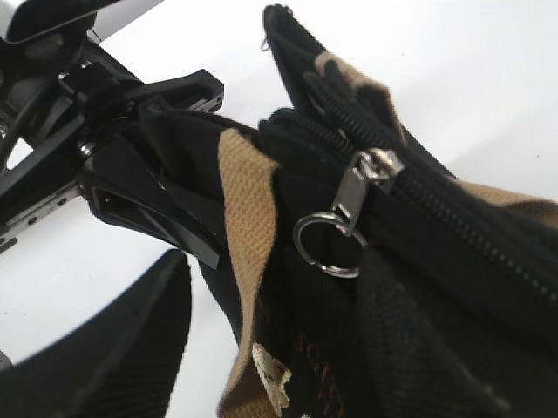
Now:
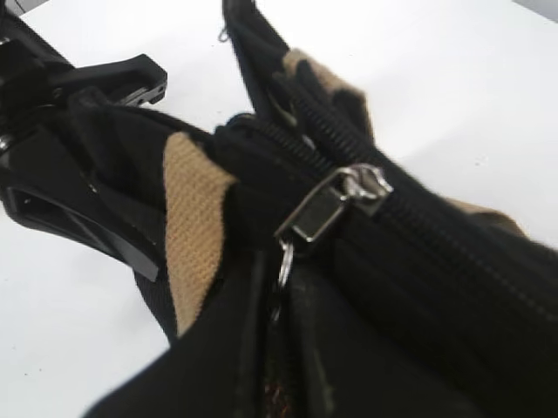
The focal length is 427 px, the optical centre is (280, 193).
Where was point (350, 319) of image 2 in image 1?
on the gripper
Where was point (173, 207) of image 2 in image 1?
[229, 194]
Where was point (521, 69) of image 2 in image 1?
out of view
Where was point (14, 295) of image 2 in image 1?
[103, 289]
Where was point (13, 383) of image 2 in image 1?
hidden
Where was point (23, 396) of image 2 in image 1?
hidden
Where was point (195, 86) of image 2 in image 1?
[253, 95]
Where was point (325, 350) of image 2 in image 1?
on the gripper
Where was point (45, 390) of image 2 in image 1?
hidden
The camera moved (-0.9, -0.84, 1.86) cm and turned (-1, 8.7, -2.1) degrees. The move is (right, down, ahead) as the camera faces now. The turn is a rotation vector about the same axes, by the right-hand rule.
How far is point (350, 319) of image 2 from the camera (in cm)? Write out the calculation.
Match in image 1: it moves with the camera, so can't triangulate
Depth by eye ≈ 8.2 cm
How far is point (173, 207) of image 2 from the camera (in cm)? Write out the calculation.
Match in image 1: (229, 194)
Lens distortion: small
With the camera's turn undone = (229, 194) rotated by (1, -8.7, 2.1) degrees = (162, 183)
Parallax in y = 183 − 207 = -24 px
Pixels from centre = 183 − 193 = -10 px
Depth = (focal length × move down − pixels from centre × move ahead) ÷ parallax = (427 × (-0.84) − (-10) × 1.86) ÷ (-24) = (-358.68 − (-18.6)) ÷ (-24) = -340.08 ÷ (-24) = 14.2 cm
